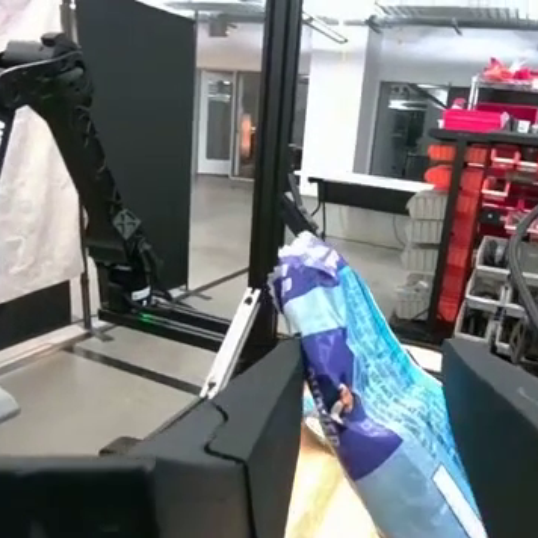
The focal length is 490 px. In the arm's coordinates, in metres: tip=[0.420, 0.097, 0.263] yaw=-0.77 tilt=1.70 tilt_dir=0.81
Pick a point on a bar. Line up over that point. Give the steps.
Bar: pixel (348, 363)
Where the gripper would land: (374, 362)
Offset right in the picture ≈ -0.006 m
Offset up in the picture ≈ -0.002 m
Picture right, in the arm's axes = (cos(yaw), sin(yaw)) = (cos(-0.77), sin(-0.77)) = (0.718, -0.696)
Picture up, in the arm's axes = (-sin(yaw), cos(yaw)) = (0.696, 0.718)
Move = offset right × picture right + offset up × picture up = -0.006 × (0.718, -0.696) + (-0.002) × (0.696, 0.718) = (-0.006, 0.003) m
Target = tip + move = (0.420, 0.097) + (-0.006, 0.003) = (0.414, 0.100) m
Length of the move = √((-0.006)² + 0.003²) = 0.007 m
Lined up already (within 0.02 m)? 0.007 < 0.02, so yes
